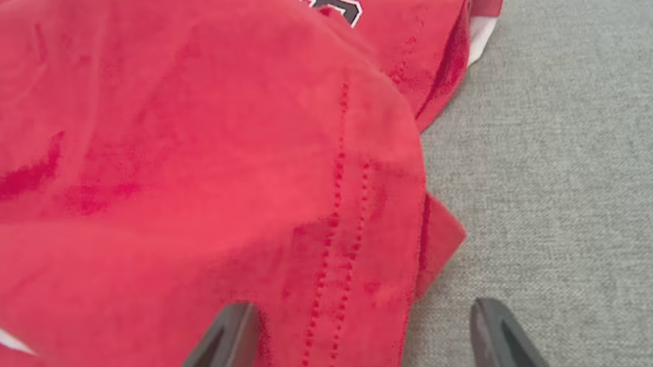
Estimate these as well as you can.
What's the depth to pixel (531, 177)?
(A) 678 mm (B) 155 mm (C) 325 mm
B
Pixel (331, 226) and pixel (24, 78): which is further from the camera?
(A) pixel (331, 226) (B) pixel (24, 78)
B
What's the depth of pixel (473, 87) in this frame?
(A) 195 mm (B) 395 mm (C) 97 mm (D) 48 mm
A
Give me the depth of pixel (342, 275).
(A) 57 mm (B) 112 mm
B
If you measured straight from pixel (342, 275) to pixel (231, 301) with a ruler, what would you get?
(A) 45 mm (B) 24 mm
B
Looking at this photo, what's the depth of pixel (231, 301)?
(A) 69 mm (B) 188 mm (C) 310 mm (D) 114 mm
D
